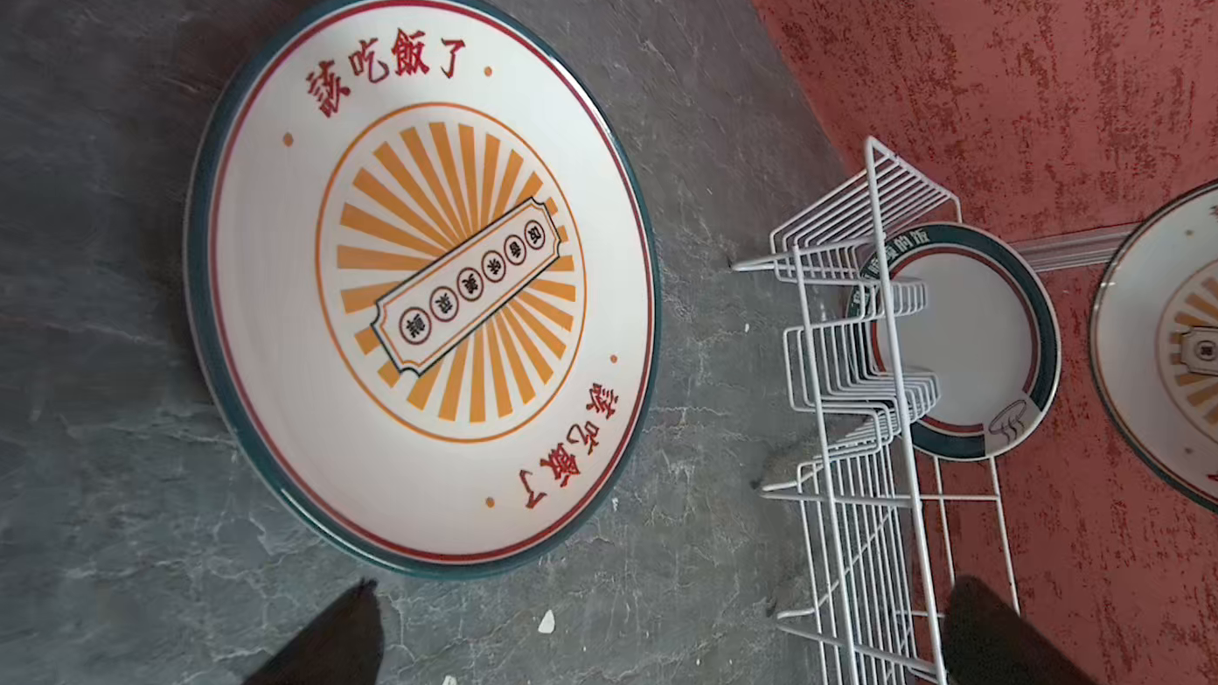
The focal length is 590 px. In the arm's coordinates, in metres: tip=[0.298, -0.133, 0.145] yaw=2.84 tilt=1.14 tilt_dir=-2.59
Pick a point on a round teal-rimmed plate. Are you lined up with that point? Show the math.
Round teal-rimmed plate: at (421, 268)
Spot straight below the gripper: (259, 554)
Error right in the image: about 0.036 m
Error up in the image: about 0.088 m
Image right, in the arm's axes = (cos(yaw), sin(yaw)) = (cos(2.84), sin(2.84)) = (-0.955, 0.297)
Image up, in the arm's axes = (-sin(yaw), cos(yaw)) = (-0.297, -0.955)
Move = error right * image right + error up * image up = 0.036 * (-0.955, 0.297) + 0.088 * (-0.297, -0.955) = (-0.061, -0.073) m
Goal = tip + move = (0.298, -0.133) + (-0.061, -0.073) = (0.237, -0.206) m
Distance to move = sqrt((-0.061)^2 + (-0.073)^2) = 0.095 m
Lined up (within 0.02 m)? 0.095 >= 0.02, so no
